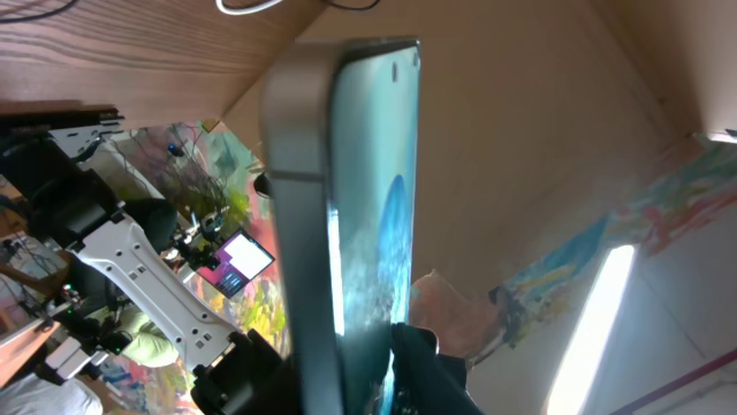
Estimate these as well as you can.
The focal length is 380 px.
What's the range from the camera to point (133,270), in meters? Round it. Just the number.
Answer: 0.4
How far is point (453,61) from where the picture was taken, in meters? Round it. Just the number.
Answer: 0.8
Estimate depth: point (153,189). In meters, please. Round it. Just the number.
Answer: 2.2
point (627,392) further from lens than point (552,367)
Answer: no
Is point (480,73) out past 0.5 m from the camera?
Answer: yes
